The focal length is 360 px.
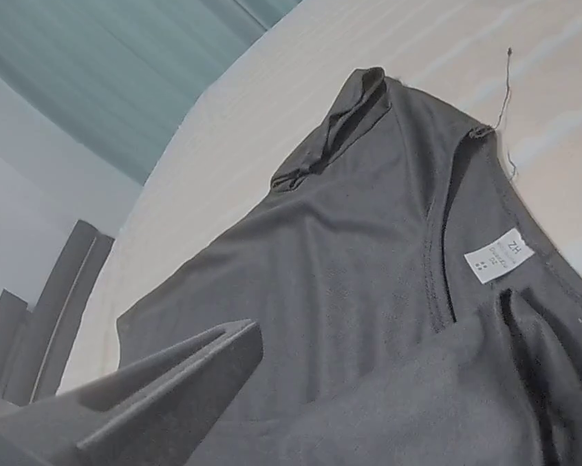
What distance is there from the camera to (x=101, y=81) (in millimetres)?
2020

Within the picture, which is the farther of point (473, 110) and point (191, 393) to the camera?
point (473, 110)

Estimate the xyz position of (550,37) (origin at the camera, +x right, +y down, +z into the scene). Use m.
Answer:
(0.185, -0.140, 0.187)

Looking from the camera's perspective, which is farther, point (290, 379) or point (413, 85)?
point (413, 85)

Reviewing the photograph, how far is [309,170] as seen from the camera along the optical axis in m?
0.344

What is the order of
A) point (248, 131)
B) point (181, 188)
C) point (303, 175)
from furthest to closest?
point (181, 188)
point (248, 131)
point (303, 175)

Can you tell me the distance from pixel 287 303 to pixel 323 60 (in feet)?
1.357

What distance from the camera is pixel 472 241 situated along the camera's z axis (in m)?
0.181

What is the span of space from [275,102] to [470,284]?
51.8 cm

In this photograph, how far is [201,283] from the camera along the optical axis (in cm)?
44.2

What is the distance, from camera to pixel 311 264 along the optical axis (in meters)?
0.287

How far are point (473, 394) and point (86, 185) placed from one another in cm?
278.1

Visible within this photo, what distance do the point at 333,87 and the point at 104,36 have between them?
1931mm

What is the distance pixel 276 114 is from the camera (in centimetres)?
56.3

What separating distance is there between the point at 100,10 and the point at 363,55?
189.6 cm

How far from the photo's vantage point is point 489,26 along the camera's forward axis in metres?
0.248

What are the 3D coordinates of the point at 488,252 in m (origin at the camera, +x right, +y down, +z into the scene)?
(0.100, 0.014, 0.168)

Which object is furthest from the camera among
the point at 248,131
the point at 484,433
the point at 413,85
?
the point at 248,131

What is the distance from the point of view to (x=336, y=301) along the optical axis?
0.246 m

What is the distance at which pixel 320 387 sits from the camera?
0.736ft

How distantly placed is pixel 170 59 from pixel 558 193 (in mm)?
2081

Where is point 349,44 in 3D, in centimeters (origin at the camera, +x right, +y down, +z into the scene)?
(7.7, -28.4, 49.2)

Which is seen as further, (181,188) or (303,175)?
(181,188)
